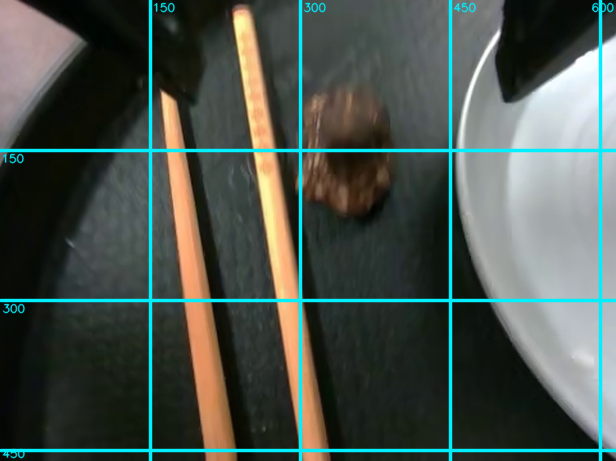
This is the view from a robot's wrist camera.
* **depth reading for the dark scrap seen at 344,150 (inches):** 5.5
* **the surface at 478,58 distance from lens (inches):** 6.0
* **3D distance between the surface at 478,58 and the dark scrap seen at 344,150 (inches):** 2.6
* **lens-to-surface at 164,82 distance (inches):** 3.2
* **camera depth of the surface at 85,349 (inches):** 5.2
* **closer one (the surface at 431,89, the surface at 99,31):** surface at 99,31
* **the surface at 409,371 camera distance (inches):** 4.7
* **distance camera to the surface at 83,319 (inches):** 5.3
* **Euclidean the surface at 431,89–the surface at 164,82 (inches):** 4.1
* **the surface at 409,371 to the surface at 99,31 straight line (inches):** 4.3
